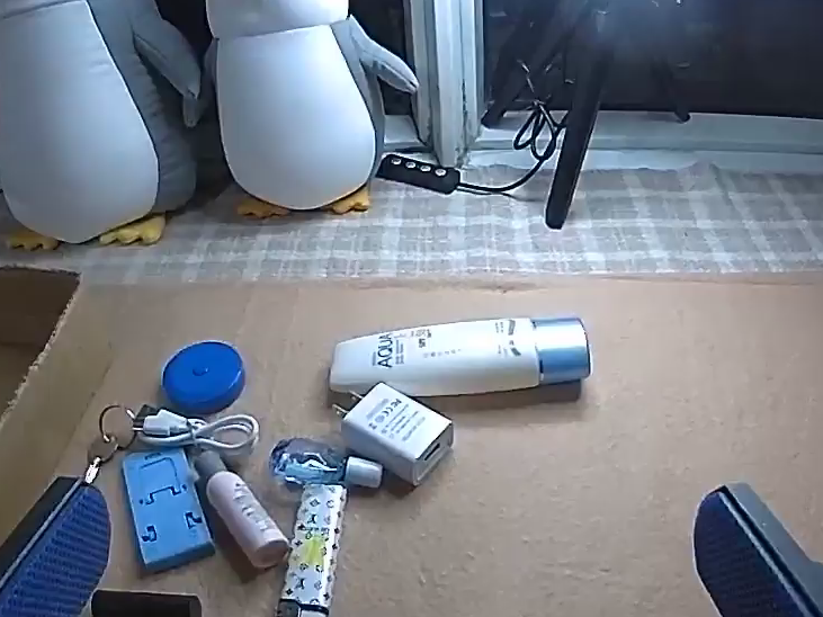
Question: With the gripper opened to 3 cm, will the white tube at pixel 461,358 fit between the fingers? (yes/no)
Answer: no

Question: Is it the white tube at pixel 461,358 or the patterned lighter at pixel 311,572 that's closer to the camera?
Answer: the patterned lighter

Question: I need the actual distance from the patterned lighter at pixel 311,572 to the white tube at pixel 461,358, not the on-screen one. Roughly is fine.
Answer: 14 cm

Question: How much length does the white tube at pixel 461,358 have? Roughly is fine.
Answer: 14 cm

